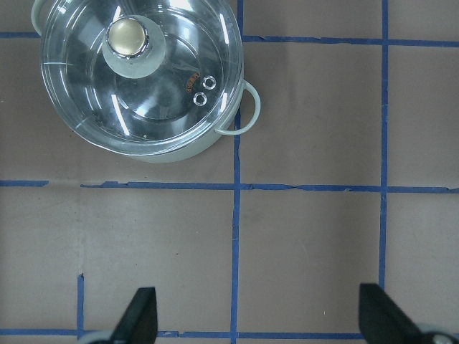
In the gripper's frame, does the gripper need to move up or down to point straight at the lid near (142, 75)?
Move up.

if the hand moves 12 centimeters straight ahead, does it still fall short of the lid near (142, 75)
Yes.

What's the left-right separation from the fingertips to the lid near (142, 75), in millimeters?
It's 111 millimeters to the left.

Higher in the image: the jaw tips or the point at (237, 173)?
In the image, the point at (237, 173) appears higher than the jaw tips.

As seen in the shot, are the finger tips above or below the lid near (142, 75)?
The finger tips appear below the lid near (142, 75) in the shot.

